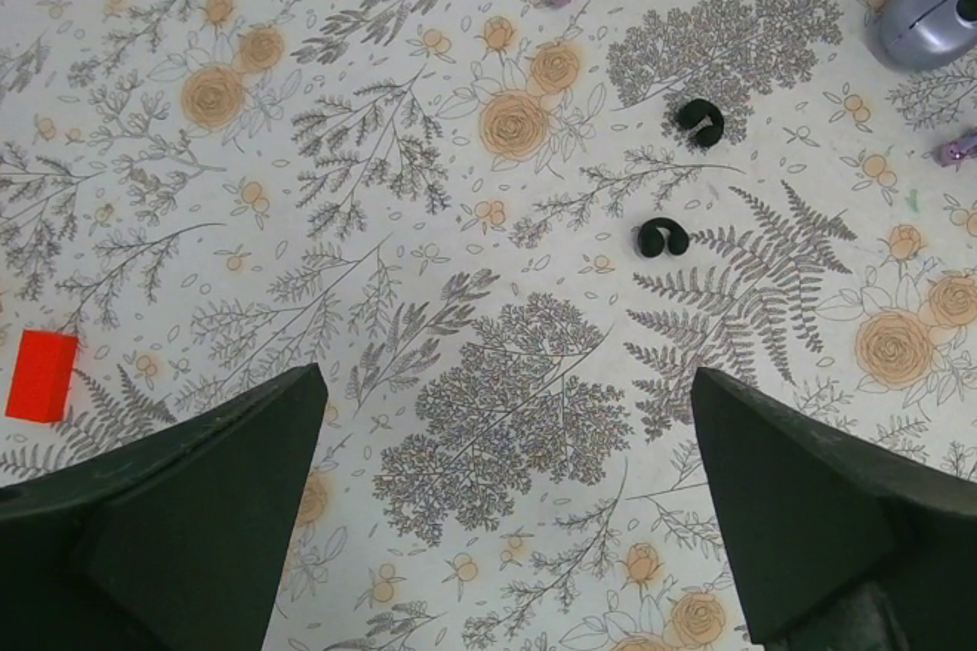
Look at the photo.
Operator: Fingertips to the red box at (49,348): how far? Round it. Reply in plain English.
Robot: Distance from the fingertips to the red box at (49,348): 13 in.
